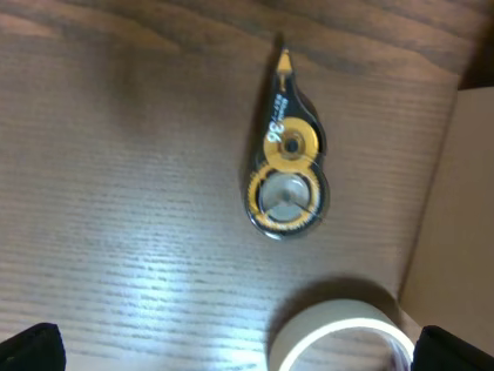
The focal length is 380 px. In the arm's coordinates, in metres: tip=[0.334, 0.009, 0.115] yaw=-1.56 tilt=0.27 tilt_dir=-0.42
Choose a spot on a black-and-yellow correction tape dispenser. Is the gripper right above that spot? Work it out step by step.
Black-and-yellow correction tape dispenser: at (288, 189)
Where the gripper would land: (208, 225)
Error right in the picture ~ 0.041 m
Error up in the picture ~ 0.023 m
Picture right, in the arm's axes = (cos(yaw), sin(yaw)) = (cos(-1.56), sin(-1.56)) = (0.011, -1.000)
Picture up, in the arm's axes = (-sin(yaw), cos(yaw)) = (1.000, 0.011)
Move = error right * picture right + error up * picture up = 0.041 * (0.011, -1.000) + 0.023 * (1.000, 0.011) = (0.023, -0.041) m
New position = tip + move = (0.334, 0.009) + (0.023, -0.041) = (0.357, -0.032) m
Length of the move = sqrt(0.023**2 + (-0.041)**2) = 0.047 m
Lined up (within 0.02 m)? 0.047 >= 0.02, so no
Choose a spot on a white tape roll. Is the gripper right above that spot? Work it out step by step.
White tape roll: at (343, 315)
Where the gripper would land: (208, 225)
Error right in the picture ~ 0.075 m
Error up in the picture ~ -0.050 m
Picture right, in the arm's axes = (cos(yaw), sin(yaw)) = (cos(-1.56), sin(-1.56)) = (0.011, -1.000)
Picture up, in the arm's axes = (-sin(yaw), cos(yaw)) = (1.000, 0.011)
Move = error right * picture right + error up * picture up = 0.075 * (0.011, -1.000) + (-0.050) * (1.000, 0.011) = (-0.049, -0.076) m
New position = tip + move = (0.334, 0.009) + (-0.049, -0.076) = (0.285, -0.067) m
Length of the move = sqrt((-0.049)**2 + (-0.076)**2) = 0.090 m
Lined up (within 0.02 m)? 0.090 >= 0.02, so no
